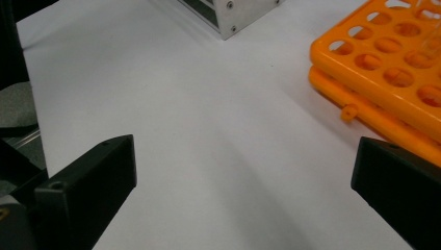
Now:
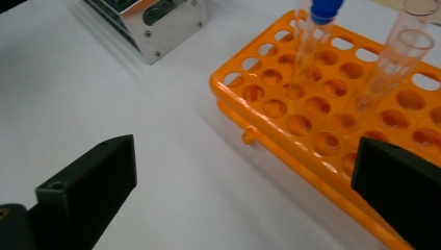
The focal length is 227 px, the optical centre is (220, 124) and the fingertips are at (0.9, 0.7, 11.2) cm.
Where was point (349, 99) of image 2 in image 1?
out of view
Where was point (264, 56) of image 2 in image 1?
[375, 25]
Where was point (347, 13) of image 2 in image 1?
out of view
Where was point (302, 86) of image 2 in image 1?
[430, 55]
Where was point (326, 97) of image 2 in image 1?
out of view
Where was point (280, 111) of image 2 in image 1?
[405, 82]
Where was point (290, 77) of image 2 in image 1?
[413, 45]
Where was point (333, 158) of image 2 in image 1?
out of view
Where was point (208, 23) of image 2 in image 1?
[285, 1]
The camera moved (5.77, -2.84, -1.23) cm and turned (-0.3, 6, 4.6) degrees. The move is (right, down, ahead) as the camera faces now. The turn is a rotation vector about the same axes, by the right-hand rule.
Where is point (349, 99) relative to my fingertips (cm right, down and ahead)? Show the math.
Same point in image 1: out of view, so can't triangulate
Depth by eye ≈ 16.8 cm
Right of the camera = (x - centre x) * depth / focal length = (349 - 220) * 16.8 / 227 = 9.5 cm
Down from the camera = (y - centre y) * depth / focal length = (99 - 124) * 16.8 / 227 = -1.9 cm
From the fingertips = (right, down, depth) - fingertips = (9.5, -1.9, 16.8) - (0.9, 0.7, 11.2) = (8.6, -2.6, 5.6) cm
Between the fingers? no
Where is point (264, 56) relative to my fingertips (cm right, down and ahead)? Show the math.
Same point in image 1: (375, 25)
Lens distortion: small
With the camera's turn undone = (375, 25) rotated by (0.3, -6, -4.6) degrees = (335, 19)
Parallax in x = 335 - 264 = 71 px
Pixels from centre = 335 - 220 = 115 px
Depth = (focal length * move right - pixels from centre * move ahead) / parallax = (227 * 5.77 - 115 * (-1.23)) / 71 = (1309.79 - (-141.45)) / 71 = 1451.24 / 71 = 20.4 cm
Right of the camera = (x - centre x) * depth / focal length = (264 - 220) * 20.4 / 227 = 4.0 cm
Down from the camera = (y - centre y) * depth / focal length = (56 - 124) * 20.4 / 227 = -6.1 cm
From the fingertips = (right, down, depth) - fingertips = (4.0, -6.1, 20.4) - (0.9, 0.7, 11.2) = (3.1, -6.8, 9.2) cm
Between the fingers? no
